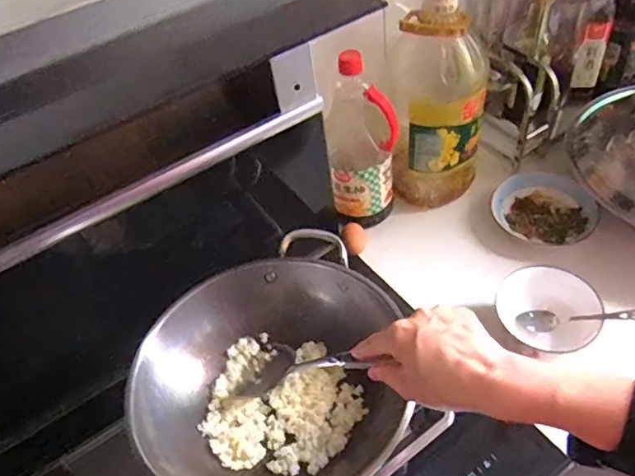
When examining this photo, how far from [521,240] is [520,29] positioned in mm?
346

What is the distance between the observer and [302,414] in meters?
0.657

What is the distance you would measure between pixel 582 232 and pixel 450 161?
24.1cm

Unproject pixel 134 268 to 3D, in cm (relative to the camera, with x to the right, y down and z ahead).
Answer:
(-30.8, 5.5, 93.6)

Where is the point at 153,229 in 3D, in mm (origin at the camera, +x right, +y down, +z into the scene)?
(-274, -12, 935)

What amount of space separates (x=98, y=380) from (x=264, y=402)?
0.384 meters

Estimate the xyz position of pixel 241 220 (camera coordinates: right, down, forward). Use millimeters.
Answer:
(-129, -28, 949)

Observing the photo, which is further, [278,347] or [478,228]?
[478,228]

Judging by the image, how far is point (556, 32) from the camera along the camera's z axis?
96.8 cm

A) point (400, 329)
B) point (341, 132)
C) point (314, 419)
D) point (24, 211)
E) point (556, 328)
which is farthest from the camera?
point (24, 211)

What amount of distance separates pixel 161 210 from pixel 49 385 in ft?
1.118

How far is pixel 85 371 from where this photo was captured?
914mm

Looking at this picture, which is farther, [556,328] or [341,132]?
[341,132]

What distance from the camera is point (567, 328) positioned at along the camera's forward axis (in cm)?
71.1

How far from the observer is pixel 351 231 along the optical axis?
897 mm

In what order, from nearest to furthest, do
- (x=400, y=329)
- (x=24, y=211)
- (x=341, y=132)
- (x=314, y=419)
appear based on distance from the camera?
1. (x=400, y=329)
2. (x=314, y=419)
3. (x=341, y=132)
4. (x=24, y=211)

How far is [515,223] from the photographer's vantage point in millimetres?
890

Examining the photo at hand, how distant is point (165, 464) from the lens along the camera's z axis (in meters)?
0.566

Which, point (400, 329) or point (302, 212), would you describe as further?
point (302, 212)

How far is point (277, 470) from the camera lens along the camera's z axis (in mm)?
616

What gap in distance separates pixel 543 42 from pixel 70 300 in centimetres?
90.5

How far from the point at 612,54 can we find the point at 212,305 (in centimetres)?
87.0

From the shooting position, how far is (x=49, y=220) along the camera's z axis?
90.6 cm
